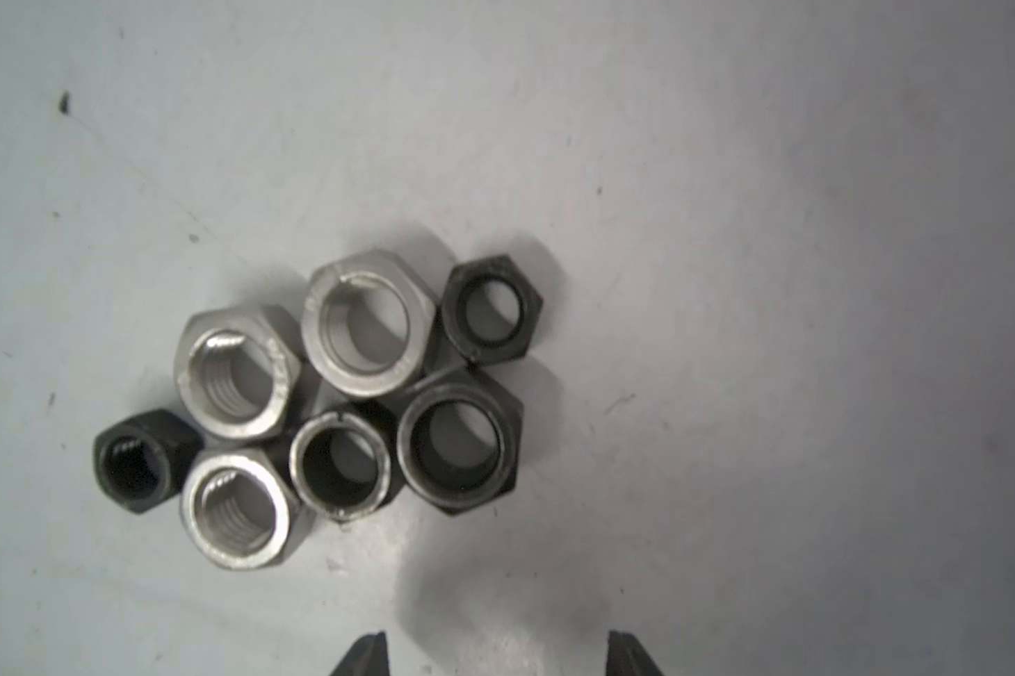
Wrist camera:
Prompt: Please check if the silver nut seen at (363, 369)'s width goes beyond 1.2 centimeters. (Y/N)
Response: Y.

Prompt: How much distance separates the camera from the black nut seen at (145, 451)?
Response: 10.1 centimeters.

